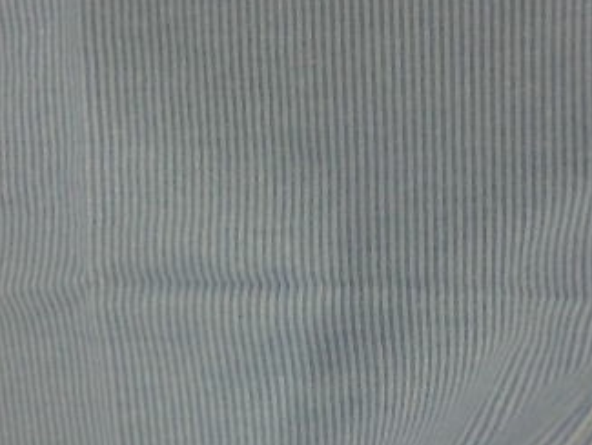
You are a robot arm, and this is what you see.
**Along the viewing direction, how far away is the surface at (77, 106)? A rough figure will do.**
24 centimeters

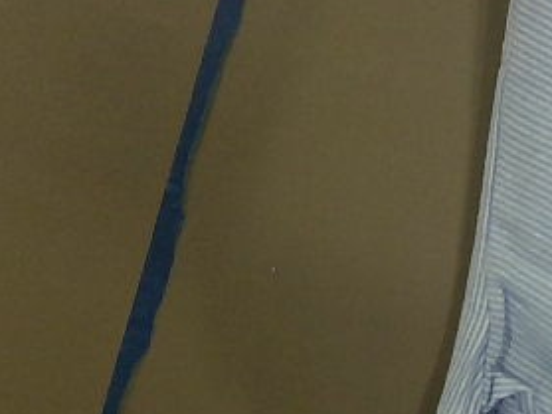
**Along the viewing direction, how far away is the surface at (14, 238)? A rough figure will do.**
34 centimeters

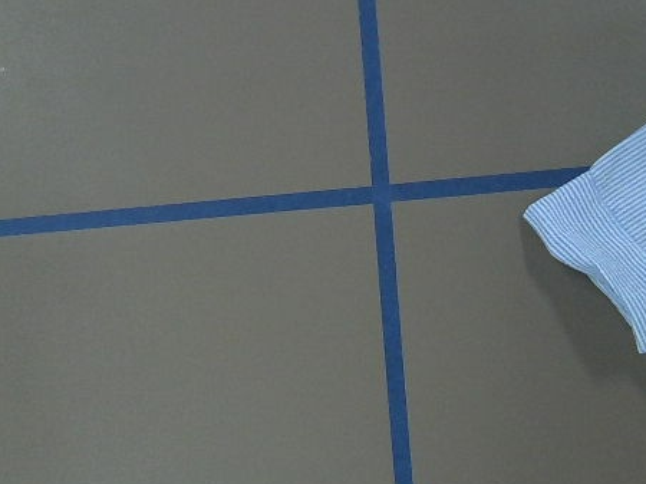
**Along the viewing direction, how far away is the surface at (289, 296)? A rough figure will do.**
37 centimeters

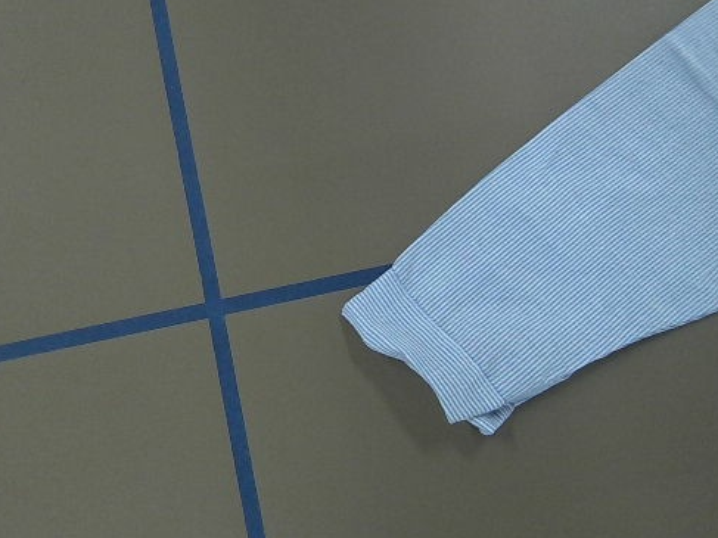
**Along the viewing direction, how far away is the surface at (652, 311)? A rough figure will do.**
43 centimeters

